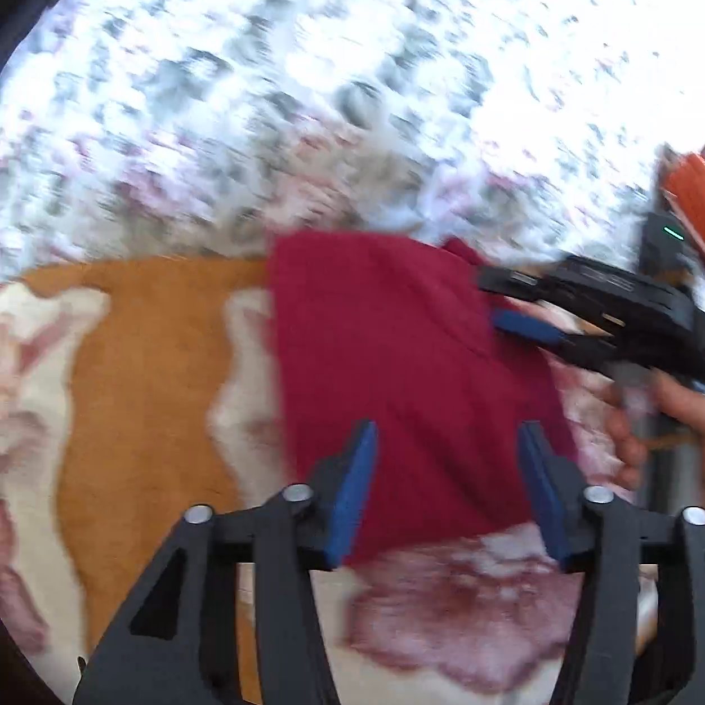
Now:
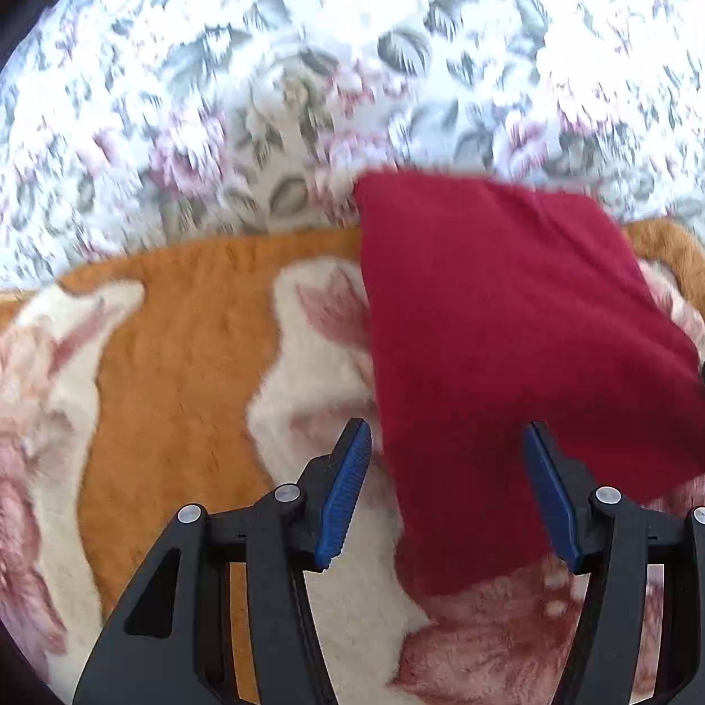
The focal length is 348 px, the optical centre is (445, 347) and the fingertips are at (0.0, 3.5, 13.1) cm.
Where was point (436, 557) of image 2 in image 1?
[368, 536]
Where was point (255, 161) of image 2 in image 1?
[218, 191]
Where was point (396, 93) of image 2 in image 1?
[347, 142]
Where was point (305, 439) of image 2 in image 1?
[259, 445]
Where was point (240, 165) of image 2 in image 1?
[204, 193]
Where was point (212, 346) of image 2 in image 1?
[174, 358]
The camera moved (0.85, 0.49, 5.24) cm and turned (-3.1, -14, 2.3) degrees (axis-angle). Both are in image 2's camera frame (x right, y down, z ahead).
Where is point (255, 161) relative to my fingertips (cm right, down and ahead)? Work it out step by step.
Same point in image 1: (218, 191)
Lens distortion: too large to triangulate
Depth ≈ 22.7 cm
Right of the camera ≈ -15.8 cm
Down from the camera ≈ -15.3 cm
Offset = (right, down, depth) - fingertips = (-15.8, -15.3, 22.7) - (0.0, 3.5, 13.1) = (-15.8, -18.8, 9.6) cm
Between the fingers? no
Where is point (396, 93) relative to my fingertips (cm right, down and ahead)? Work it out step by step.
Same point in image 1: (347, 142)
Lens distortion: too large to triangulate
Depth ≈ 23.0 cm
Right of the camera ≈ -4.0 cm
Down from the camera ≈ -21.0 cm
Offset = (right, down, depth) - fingertips = (-4.0, -21.0, 23.0) - (0.0, 3.5, 13.1) = (-4.0, -24.5, 9.9) cm
Between the fingers? no
